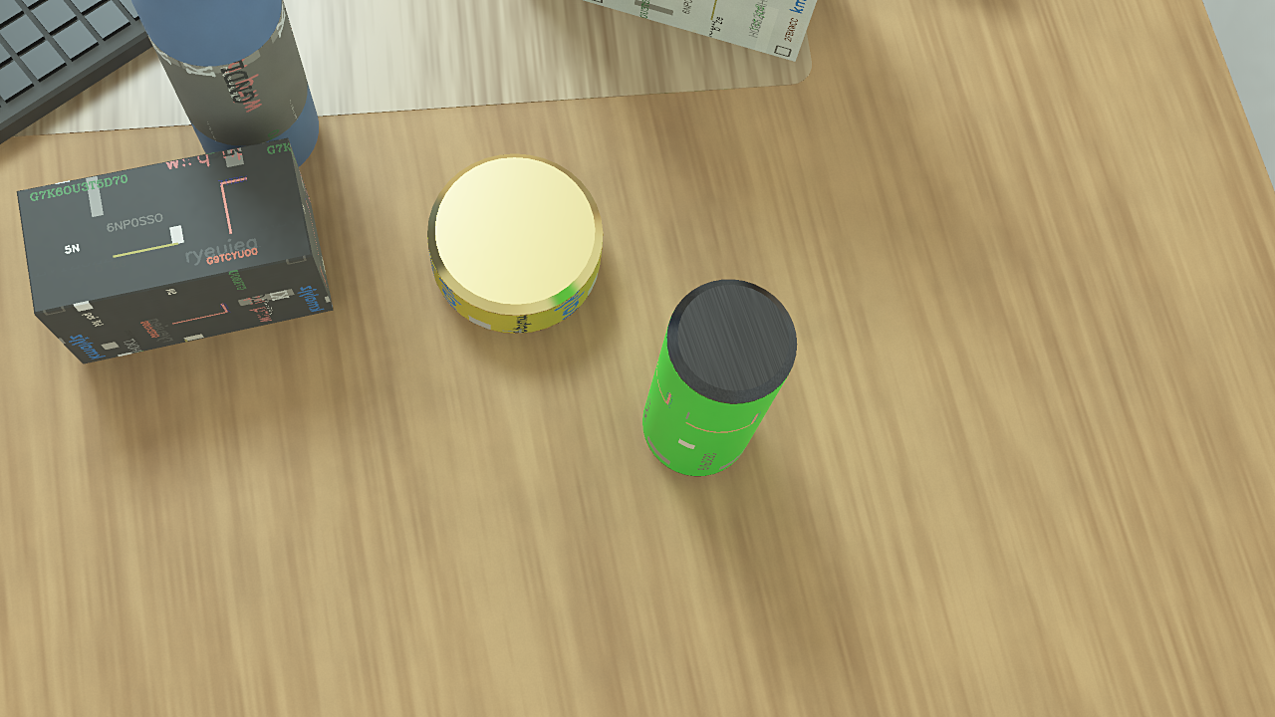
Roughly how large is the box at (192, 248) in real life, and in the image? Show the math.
True span ≈ 12.4 cm
Endpoints: (29, 281), (315, 224)
Apparent span = √((315 − 29)² + (281 − 224)²) = 292 px
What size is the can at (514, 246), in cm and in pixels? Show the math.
True span ≈ 8.8 cm
Endpoints: (514, 153), (514, 333)
Apparent span = 333 − 153 = 180 px
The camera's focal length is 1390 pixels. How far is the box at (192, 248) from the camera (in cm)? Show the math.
Distance from the camera = focal length × true span / apparent span = 1390 × 12.4 / 292 = 59.0 cm
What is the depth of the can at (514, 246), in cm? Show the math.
Distance from the camera = focal length × true span / apparent span = 1390 × 8.8 / 180 = 68.0 cm
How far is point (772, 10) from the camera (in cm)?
71.4
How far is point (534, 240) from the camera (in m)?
0.672
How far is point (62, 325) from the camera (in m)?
0.623
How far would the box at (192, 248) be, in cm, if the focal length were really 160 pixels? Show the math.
Distance from the camera = focal length × true span / apparent span = 160 × 12.4 / 292 = 6.8 cm
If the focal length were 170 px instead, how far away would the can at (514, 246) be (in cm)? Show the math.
Distance from the camera = focal length × true span / apparent span = 170 × 8.8 / 180 = 8.3 cm
